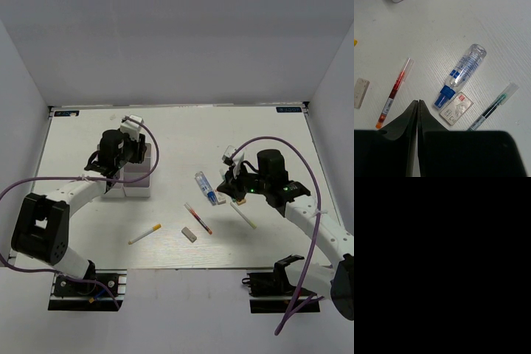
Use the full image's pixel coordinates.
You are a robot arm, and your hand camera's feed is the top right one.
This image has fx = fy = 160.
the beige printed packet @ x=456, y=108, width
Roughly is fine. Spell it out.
One inch.
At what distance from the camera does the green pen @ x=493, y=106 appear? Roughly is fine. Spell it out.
Eleven inches.
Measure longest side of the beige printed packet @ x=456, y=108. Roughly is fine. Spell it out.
Two inches.
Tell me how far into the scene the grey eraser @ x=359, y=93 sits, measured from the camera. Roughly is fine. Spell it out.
Eleven inches.
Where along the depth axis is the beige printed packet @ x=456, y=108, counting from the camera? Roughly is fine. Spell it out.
Ten inches.
